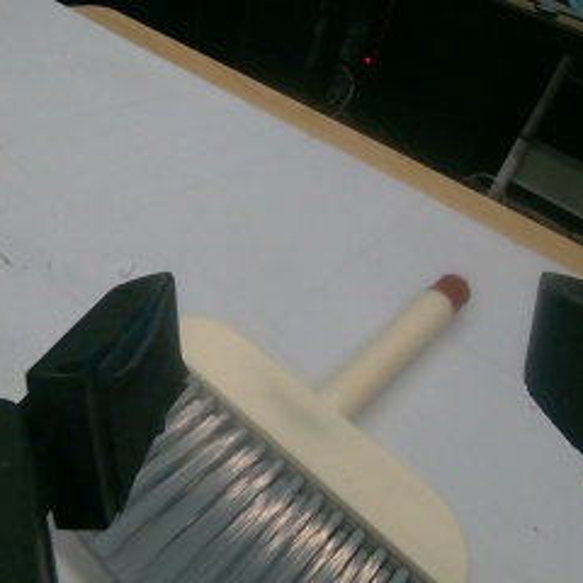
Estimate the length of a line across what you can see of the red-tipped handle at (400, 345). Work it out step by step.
Physical size ≈ 2.0 cm
Endpoints: (385, 330), (412, 358)
Size in the image = √((412 − 385)² + (358 − 330)²) = 39 px
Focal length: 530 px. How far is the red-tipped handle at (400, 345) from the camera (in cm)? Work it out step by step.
Distance = focal length × physical size / size in the image = 530 × 2.0 / 39 = 27.2 cm
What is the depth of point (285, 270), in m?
0.32
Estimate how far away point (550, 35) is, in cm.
103.1
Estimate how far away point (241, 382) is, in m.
0.22
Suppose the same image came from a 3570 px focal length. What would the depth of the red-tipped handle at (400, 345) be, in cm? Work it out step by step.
Distance = focal length × physical size / size in the image = 3570 × 2.0 / 39 = 183.1 cm
